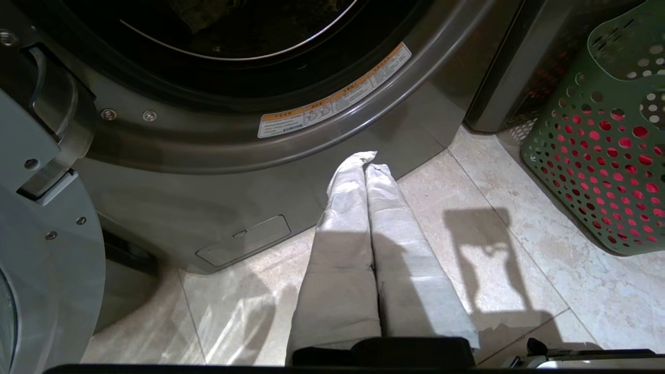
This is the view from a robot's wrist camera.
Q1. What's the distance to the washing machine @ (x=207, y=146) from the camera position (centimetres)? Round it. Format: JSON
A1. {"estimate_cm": 40}

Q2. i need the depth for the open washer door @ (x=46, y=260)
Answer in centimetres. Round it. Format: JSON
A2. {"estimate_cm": 25}

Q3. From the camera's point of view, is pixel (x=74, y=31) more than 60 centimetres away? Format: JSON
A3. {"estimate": false}

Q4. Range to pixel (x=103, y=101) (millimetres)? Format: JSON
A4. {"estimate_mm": 302}

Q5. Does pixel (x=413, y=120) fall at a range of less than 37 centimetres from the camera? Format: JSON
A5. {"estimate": false}

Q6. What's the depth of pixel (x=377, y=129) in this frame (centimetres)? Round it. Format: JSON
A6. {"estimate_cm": 54}

